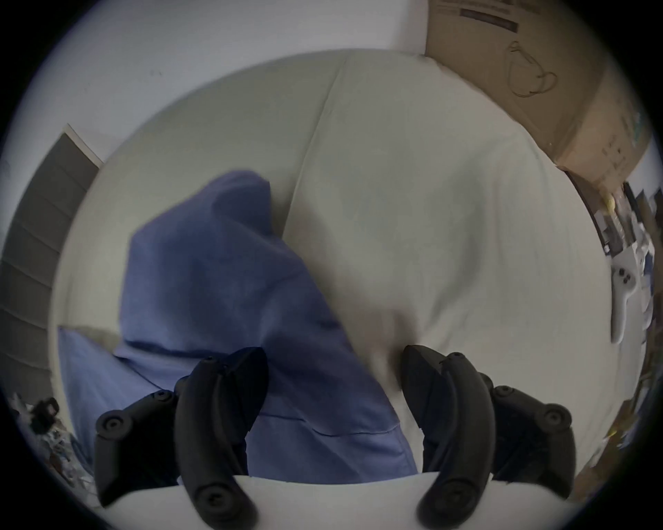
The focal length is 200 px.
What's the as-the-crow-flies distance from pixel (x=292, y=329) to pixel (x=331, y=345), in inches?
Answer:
roughly 0.9 in
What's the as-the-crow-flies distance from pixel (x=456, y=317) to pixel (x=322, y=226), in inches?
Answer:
roughly 3.6 in
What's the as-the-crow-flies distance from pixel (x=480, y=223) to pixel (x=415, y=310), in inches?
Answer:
roughly 3.1 in
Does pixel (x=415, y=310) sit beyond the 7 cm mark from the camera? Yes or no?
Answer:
yes
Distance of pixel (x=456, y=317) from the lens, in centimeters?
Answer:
roughly 9.0 cm
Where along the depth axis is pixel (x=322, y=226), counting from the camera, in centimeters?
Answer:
roughly 11.4 cm
